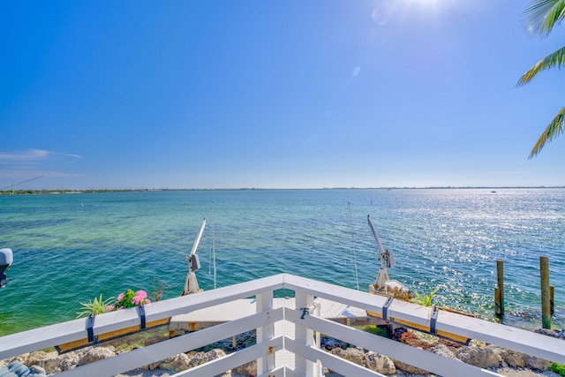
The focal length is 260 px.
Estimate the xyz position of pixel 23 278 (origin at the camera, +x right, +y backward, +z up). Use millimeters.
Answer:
(-11888, -11953, -4131)

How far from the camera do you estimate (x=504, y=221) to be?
109 feet

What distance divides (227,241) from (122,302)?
14.9 metres

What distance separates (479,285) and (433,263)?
3.17m

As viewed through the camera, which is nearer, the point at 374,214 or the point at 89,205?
the point at 374,214

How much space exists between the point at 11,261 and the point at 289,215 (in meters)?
37.0

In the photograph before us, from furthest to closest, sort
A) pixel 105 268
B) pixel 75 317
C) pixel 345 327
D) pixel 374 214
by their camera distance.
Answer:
pixel 374 214 > pixel 105 268 > pixel 75 317 > pixel 345 327

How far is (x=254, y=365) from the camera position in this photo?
411 cm

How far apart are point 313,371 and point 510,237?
2793 centimetres

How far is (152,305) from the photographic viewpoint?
1412mm

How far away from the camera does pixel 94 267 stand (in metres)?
13.2

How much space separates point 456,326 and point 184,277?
12.7 meters

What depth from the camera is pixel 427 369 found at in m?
1.33

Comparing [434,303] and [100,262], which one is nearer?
[434,303]

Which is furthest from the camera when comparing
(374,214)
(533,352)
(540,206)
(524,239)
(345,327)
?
(540,206)

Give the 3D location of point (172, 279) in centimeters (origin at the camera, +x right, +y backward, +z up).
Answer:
(-499, -1184, -413)

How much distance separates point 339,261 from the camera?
14.6 m

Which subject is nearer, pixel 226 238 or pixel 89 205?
pixel 226 238

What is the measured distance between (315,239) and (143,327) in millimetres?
19743

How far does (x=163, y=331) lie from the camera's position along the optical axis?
279 inches

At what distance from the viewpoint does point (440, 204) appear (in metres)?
68.9

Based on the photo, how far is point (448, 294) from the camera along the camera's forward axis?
10633mm

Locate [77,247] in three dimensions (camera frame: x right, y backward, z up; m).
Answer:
(-13.82, -17.55, -3.98)
